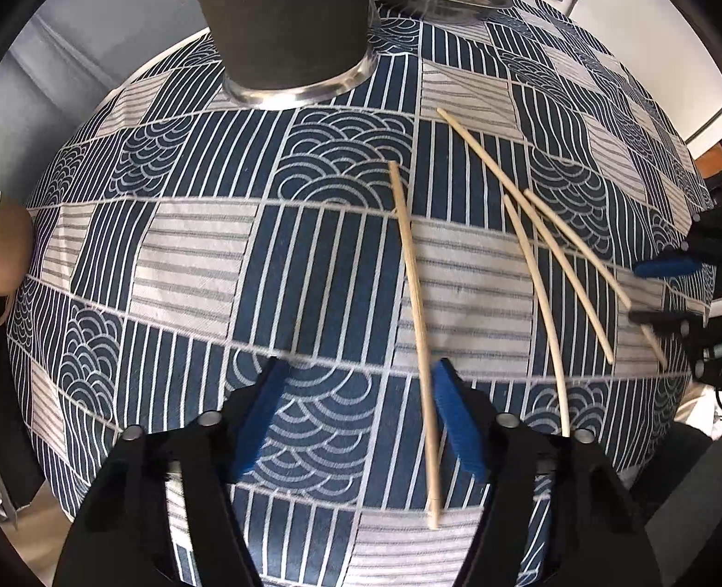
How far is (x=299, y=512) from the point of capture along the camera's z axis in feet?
0.355

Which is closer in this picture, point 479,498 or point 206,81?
point 479,498

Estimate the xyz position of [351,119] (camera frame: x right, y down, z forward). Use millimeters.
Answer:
(-5, -103, 147)

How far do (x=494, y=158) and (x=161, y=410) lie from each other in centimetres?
23.7

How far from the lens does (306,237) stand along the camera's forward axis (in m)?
0.132

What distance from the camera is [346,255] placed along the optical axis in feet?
0.431

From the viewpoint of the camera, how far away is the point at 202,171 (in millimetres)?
139

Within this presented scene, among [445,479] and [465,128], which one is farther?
[465,128]

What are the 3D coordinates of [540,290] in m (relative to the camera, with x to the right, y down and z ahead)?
(0.094, -0.001, 0.128)

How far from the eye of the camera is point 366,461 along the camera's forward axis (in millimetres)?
115

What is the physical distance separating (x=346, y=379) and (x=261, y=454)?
56 millimetres

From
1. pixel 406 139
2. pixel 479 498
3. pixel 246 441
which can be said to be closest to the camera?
pixel 246 441

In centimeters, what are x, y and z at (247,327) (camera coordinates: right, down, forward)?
(-5.2, 1.6, 12.4)

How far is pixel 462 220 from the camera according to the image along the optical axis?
136mm

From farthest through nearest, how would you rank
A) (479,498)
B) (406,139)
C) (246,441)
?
(406,139)
(479,498)
(246,441)

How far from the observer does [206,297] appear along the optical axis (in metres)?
0.126

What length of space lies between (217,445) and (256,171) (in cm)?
13.4

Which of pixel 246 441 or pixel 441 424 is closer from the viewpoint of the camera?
pixel 246 441

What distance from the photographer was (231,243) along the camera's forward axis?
0.131 meters

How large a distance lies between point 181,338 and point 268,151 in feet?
0.369

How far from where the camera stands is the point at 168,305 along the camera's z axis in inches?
4.91

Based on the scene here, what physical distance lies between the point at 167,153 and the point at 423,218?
0.171 meters

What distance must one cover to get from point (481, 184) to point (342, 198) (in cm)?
7.7
